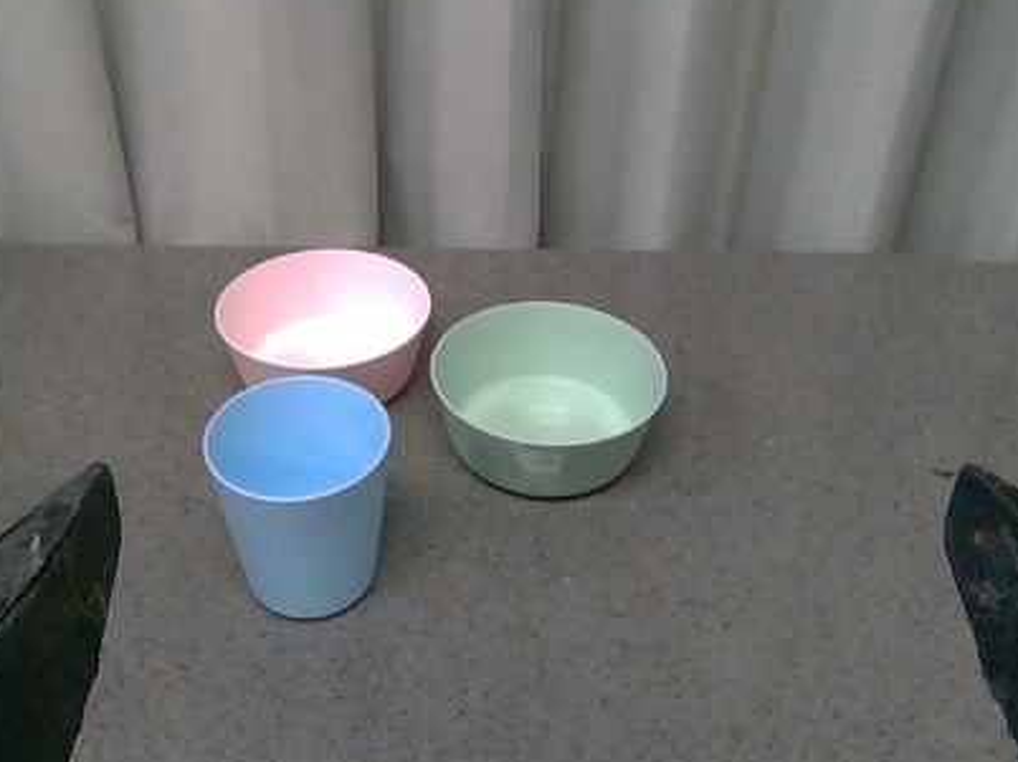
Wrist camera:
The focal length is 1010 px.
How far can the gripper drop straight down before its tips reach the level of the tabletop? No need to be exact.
~11 in.
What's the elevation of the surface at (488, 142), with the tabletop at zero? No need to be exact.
~3 in.
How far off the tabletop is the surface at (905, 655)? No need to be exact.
~0 in.
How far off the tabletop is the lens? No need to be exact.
~14 in.
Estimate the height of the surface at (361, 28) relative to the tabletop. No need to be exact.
~6 in.
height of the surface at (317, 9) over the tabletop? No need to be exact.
~7 in.
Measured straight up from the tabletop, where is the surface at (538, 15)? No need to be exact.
~6 in.
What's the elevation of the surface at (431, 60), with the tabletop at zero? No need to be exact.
~5 in.
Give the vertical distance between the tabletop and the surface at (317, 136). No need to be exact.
~3 in.
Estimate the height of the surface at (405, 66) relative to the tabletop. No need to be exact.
~5 in.
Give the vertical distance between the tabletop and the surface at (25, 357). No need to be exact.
~0 in.
